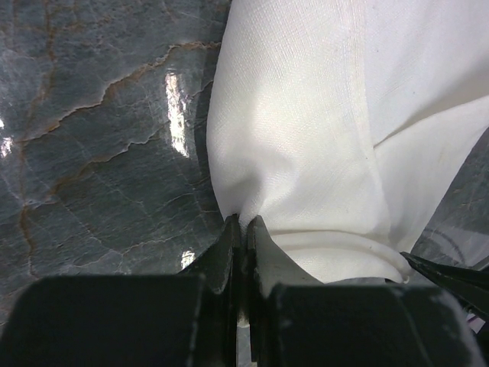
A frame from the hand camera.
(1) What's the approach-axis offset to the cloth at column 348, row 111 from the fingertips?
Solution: Around 2.1 inches
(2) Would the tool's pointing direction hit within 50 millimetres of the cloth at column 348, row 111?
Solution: No
